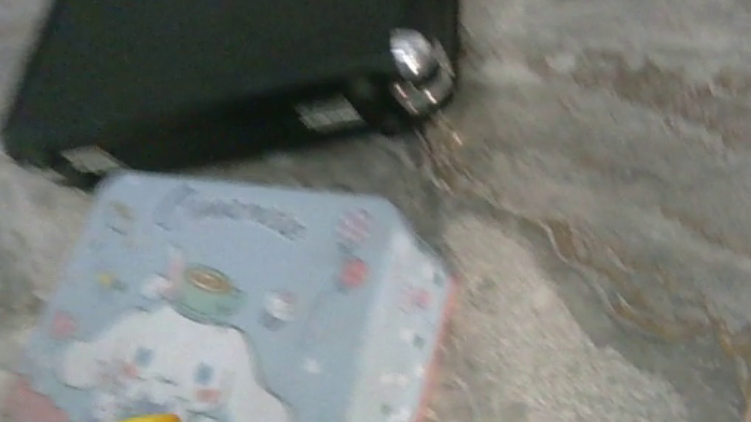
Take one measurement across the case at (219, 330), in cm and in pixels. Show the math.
Physical size ≈ 18.2 cm
Opposite edges: (64, 274), (422, 404)
Apparent size = sqrt((422 - 64)^2 + (404 - 274)^2) = 381 px
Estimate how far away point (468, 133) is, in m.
0.33
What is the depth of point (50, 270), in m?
0.39
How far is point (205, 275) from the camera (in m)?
0.24
